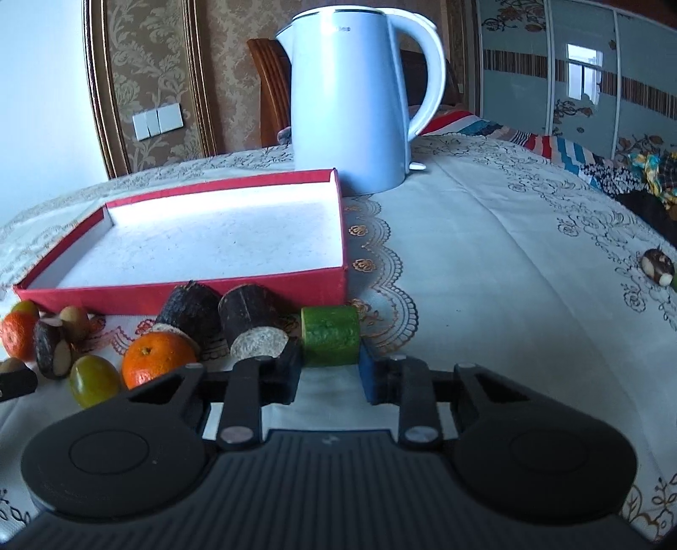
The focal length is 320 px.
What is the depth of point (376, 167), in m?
0.366
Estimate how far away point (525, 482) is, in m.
0.037
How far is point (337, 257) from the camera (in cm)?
25.2
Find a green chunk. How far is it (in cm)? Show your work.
Location: (330, 329)
Endpoints: (329, 306), (331, 365)
Size in the image = √((331 - 329)² + (365 - 306)²) = 59 px
True size ≈ 2.7 cm
Depth = focal length · true size / size in the image = 320 · 2.7 / 59 = 14.6 cm
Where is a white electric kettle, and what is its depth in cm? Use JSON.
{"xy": [351, 123], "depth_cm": 33.8}
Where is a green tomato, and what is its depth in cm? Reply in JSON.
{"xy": [95, 379], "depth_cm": 13.2}
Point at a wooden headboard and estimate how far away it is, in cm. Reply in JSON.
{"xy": [269, 56], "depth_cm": 104.8}
